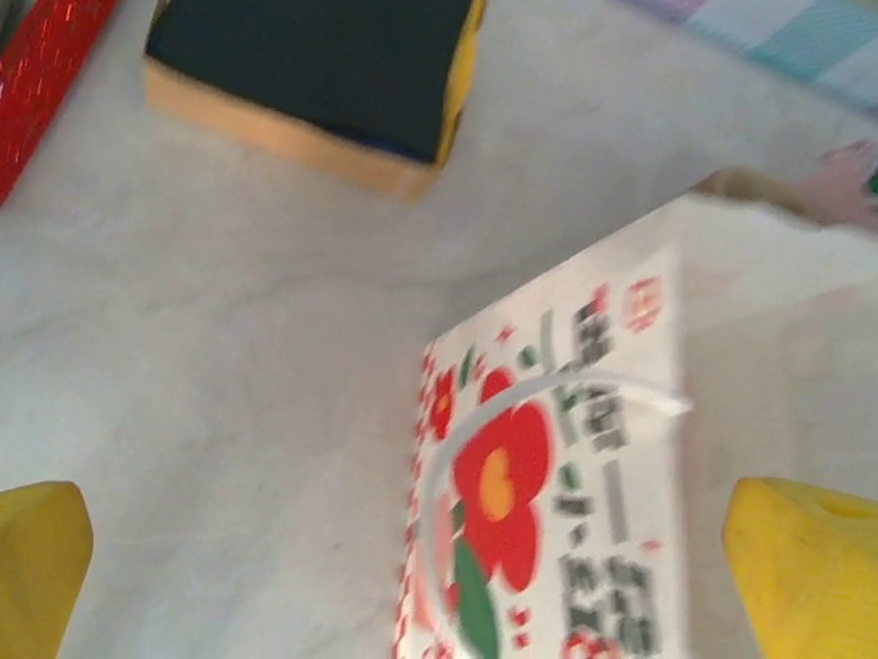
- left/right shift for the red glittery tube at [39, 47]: 22 cm left
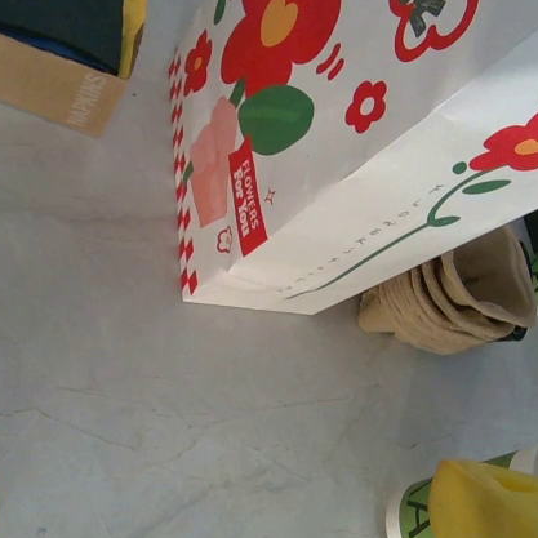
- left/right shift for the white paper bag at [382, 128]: 7 cm right
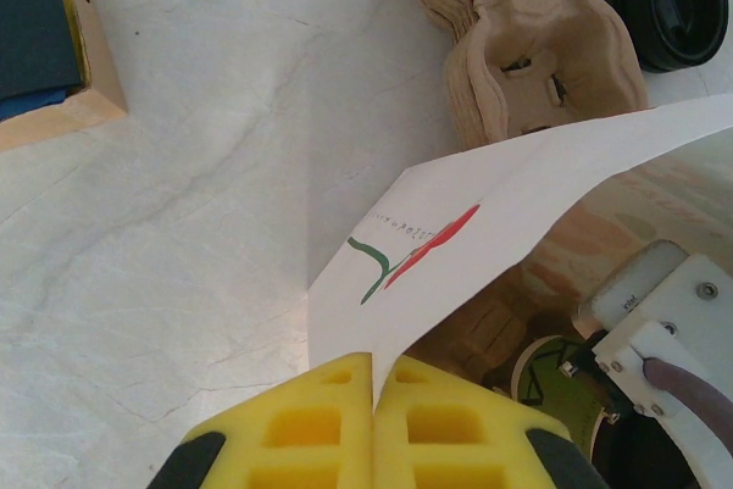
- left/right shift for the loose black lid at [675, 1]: 23 cm right
